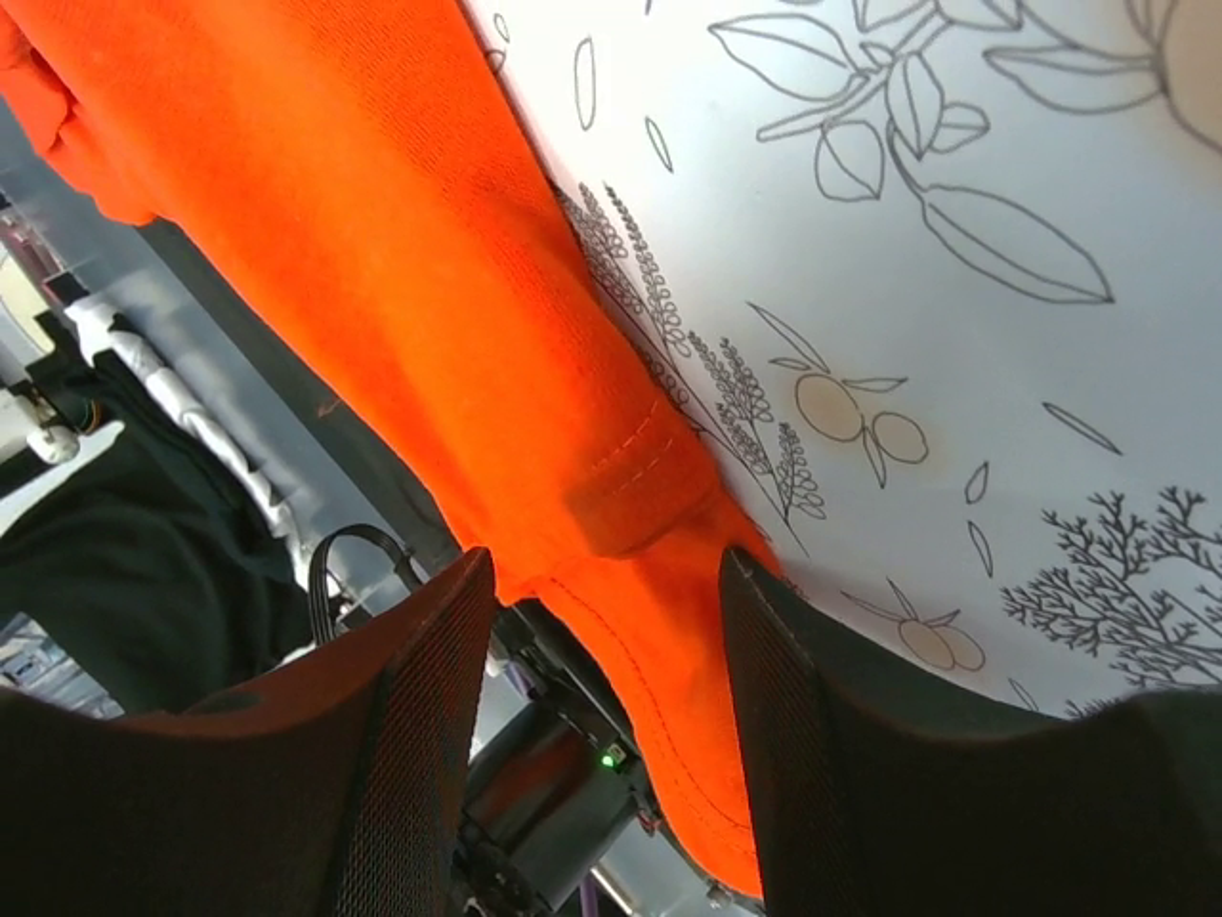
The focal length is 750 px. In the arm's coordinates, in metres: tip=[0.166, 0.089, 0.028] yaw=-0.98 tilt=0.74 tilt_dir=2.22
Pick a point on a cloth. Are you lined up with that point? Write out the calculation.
Cloth: at (333, 144)
Where the gripper would land, going straight down: (604, 563)
Gap right in the picture ≈ -0.060 m
Gap up in the picture ≈ 0.065 m
Picture right, in the arm's axes = (cos(yaw), sin(yaw)) = (cos(-0.98), sin(-0.98)) = (0.557, -0.830)
Picture up, in the arm's axes = (-sin(yaw), cos(yaw)) = (0.830, 0.557)
Move = gap right × picture right + gap up × picture up = -0.060 × (0.557, -0.830) + 0.065 × (0.830, 0.557) = (0.021, 0.086) m
Target = tip + move = (0.166, 0.089) + (0.021, 0.086) = (0.187, 0.175) m
Length of the move = √(0.021² + 0.086²) = 0.089 m
Lined up (within 0.02 m)? 0.089 ≥ 0.02, so no
